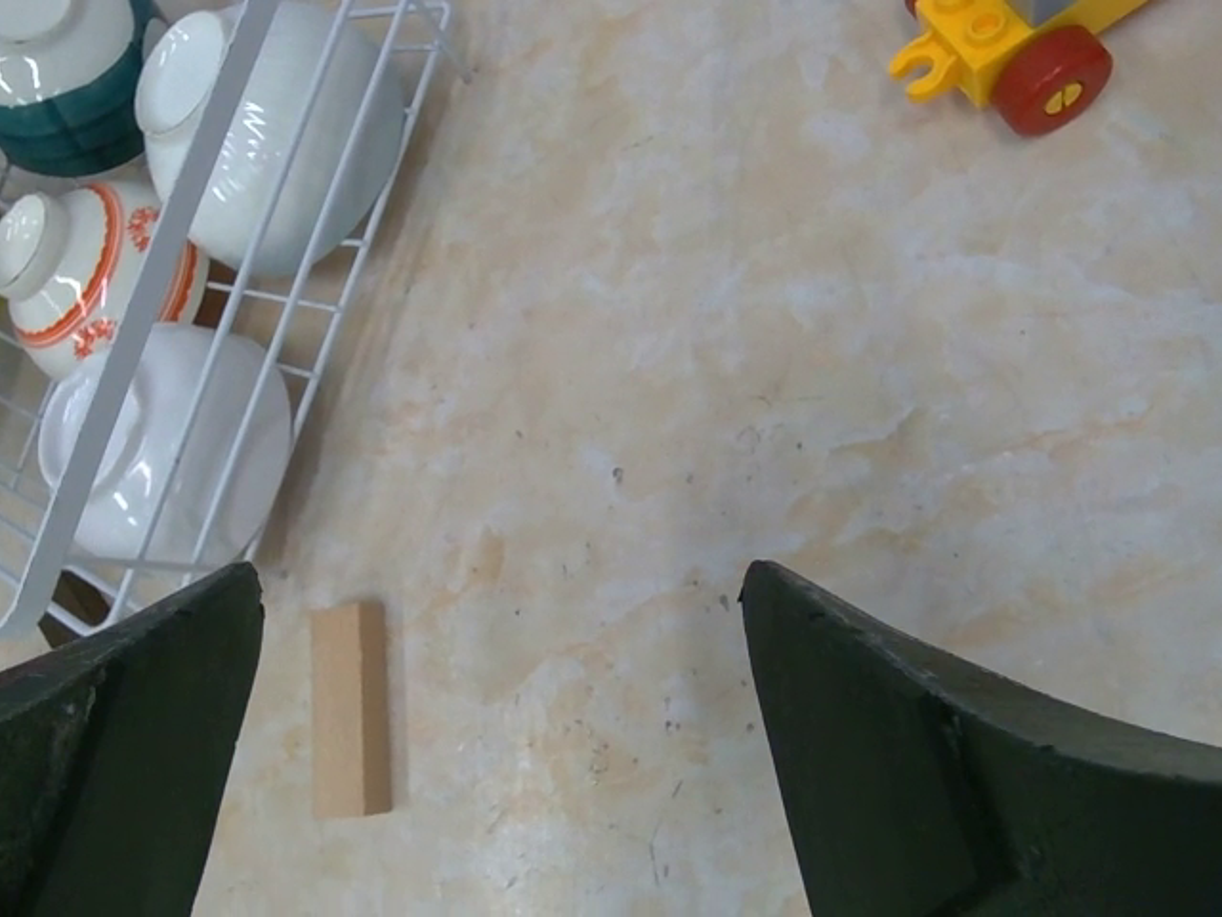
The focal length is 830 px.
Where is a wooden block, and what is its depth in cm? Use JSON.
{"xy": [346, 629], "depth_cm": 30.8}
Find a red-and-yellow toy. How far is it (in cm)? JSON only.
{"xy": [1014, 52], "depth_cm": 22.4}
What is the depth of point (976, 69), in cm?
22.6
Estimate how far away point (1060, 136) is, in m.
0.24
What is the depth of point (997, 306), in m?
0.23
